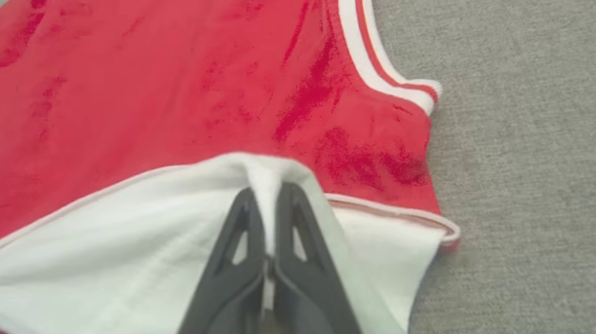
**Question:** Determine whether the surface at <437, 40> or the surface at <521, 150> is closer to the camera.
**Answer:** The surface at <521, 150>

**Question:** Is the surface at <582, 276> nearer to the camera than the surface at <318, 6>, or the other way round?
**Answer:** The surface at <582, 276>

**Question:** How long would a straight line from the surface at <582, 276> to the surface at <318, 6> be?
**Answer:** 16.2 centimeters

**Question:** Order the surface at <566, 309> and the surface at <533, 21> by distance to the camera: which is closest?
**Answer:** The surface at <566, 309>

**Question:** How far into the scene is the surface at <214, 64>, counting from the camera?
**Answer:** 23.1 centimeters

